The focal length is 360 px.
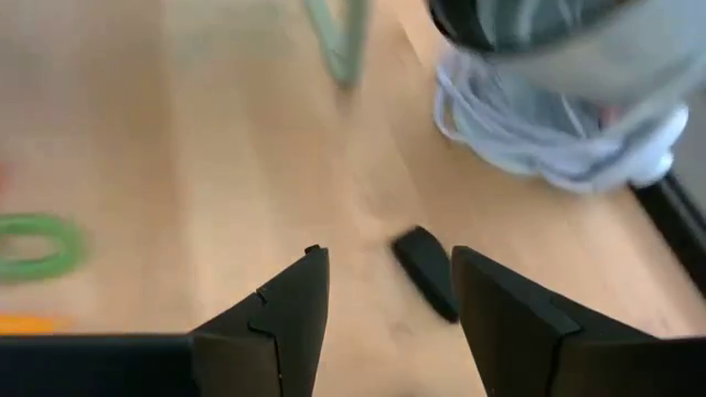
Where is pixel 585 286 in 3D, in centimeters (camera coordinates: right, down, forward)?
(14.6, 5.5, 22.3)

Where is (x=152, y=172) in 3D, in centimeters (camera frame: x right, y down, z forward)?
(-12.2, -1.6, 21.2)

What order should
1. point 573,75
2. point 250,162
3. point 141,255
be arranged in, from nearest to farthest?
point 573,75
point 141,255
point 250,162

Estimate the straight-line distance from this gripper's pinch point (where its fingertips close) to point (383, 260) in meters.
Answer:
0.10

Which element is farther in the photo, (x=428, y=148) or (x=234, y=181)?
(x=428, y=148)

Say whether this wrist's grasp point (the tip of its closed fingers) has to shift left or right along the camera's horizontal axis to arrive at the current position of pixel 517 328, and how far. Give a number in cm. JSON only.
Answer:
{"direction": "right", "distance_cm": 2.1}

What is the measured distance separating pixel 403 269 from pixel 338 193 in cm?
6.2

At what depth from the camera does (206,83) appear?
0.807 ft

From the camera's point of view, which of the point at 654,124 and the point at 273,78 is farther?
the point at 273,78

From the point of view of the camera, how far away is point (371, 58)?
10.95 inches

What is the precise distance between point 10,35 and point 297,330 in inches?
12.24

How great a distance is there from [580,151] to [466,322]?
6.81 inches

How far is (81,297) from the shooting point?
7.02 inches

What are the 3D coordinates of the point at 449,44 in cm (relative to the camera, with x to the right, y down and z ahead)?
(7.9, -13.0, 29.5)

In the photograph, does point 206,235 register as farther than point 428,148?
No

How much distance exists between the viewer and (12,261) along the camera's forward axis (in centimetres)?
18.0

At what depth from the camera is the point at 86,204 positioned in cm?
19.9

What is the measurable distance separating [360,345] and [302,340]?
127mm

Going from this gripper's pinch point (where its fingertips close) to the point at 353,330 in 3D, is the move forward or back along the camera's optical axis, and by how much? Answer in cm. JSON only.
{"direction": "forward", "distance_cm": 8.3}

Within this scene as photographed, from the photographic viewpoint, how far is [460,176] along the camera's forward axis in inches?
9.61

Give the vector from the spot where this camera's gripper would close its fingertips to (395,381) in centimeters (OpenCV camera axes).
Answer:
(1.1, 7.6, 7.5)

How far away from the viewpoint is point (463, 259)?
95mm

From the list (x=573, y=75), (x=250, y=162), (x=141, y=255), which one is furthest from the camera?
(x=250, y=162)

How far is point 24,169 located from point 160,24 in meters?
0.14

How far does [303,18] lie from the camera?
287 millimetres

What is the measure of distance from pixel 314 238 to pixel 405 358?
83 millimetres

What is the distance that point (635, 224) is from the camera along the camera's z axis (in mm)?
249
